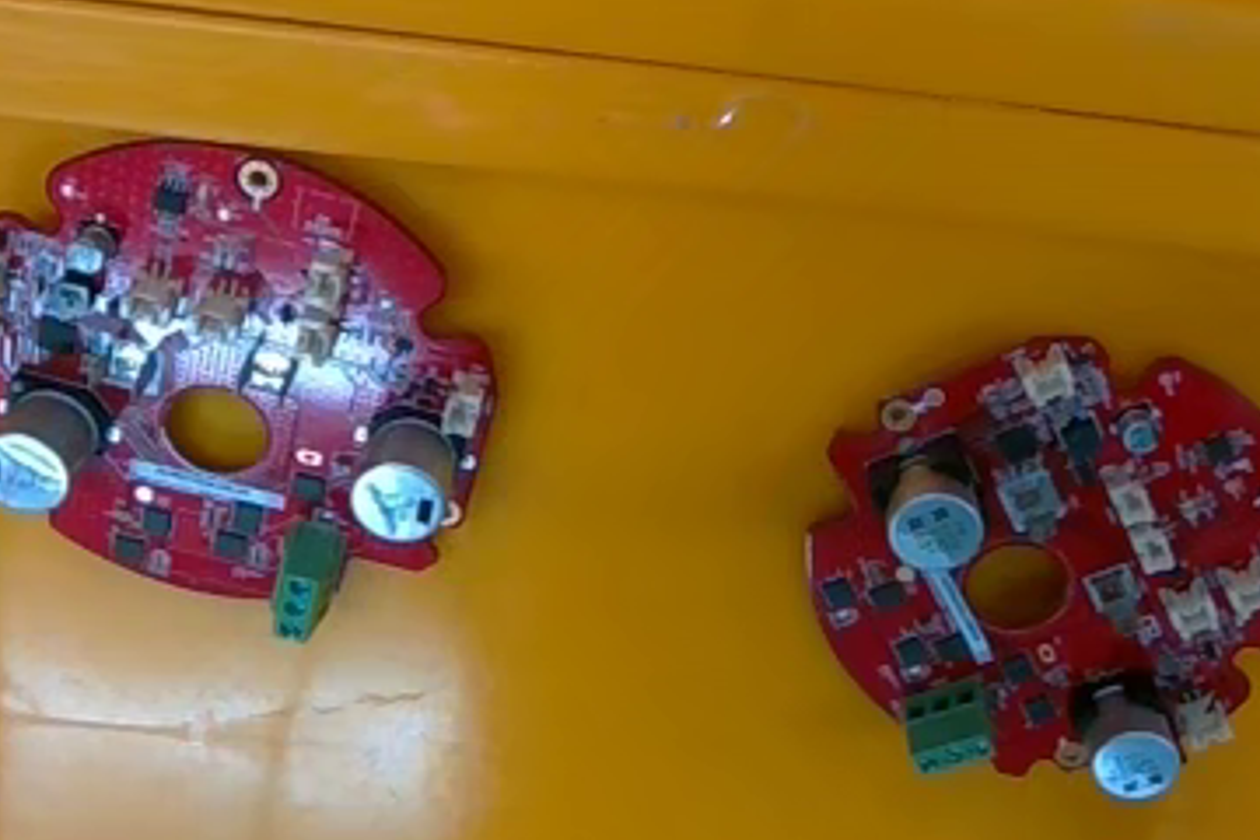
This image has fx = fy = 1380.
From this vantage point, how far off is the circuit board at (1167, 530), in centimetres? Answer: Approximately 25 cm.
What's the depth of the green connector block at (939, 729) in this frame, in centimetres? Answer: Approximately 26 cm.
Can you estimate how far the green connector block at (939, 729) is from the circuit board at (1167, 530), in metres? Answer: Approximately 0.06 m.
